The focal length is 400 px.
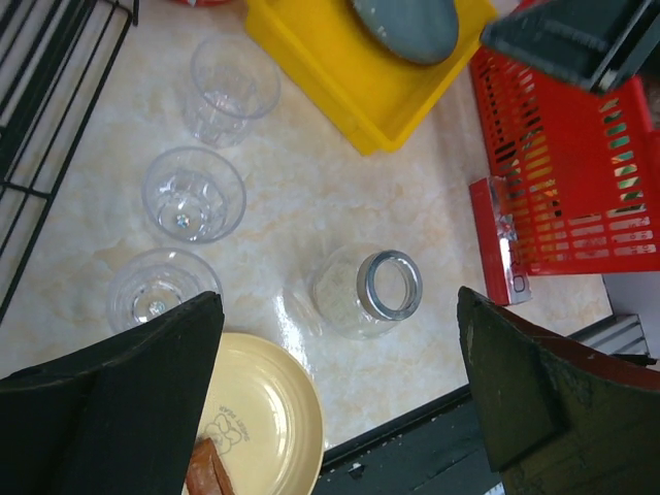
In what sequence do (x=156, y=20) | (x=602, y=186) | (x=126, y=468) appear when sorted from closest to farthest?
(x=126, y=468), (x=156, y=20), (x=602, y=186)

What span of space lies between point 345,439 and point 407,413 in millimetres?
90

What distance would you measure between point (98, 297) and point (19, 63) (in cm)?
22.2

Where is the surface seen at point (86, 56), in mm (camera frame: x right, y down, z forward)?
(-243, -187, 388)

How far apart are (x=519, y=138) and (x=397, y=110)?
18.6cm

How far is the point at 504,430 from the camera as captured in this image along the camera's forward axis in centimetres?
10.4

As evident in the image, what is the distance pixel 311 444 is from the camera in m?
0.41

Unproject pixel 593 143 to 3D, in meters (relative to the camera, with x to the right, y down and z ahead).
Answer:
(0.314, -0.127, 0.486)

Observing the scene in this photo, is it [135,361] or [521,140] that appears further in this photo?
[521,140]

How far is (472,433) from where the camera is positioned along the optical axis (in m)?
0.53

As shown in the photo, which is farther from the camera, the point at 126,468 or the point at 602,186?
the point at 602,186

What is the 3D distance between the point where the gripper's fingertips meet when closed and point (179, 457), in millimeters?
70

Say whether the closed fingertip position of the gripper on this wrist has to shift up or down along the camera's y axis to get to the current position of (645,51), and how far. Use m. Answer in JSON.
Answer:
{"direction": "up", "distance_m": 0.144}

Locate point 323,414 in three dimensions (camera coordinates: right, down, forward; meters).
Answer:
(-0.012, 0.169, 0.410)

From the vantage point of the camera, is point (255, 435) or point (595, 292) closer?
point (255, 435)

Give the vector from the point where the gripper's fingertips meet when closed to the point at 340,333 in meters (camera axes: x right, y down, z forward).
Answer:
(0.005, 0.077, 0.305)

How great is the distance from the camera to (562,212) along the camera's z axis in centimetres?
53.2

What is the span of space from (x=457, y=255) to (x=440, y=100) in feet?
0.81

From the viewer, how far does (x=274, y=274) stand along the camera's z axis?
44.4 centimetres

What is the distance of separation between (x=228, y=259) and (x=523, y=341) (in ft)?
1.19

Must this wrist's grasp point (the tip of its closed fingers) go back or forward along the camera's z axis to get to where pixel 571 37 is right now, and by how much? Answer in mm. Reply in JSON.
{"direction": "forward", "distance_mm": 108}

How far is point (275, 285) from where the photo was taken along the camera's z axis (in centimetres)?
44.1

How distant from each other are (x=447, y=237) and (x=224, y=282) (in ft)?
1.06

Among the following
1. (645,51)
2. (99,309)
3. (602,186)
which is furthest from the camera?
(602,186)

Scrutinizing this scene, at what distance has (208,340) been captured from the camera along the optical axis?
0.441 ft

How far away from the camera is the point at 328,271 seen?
0.43 meters

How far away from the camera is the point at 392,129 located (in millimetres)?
533
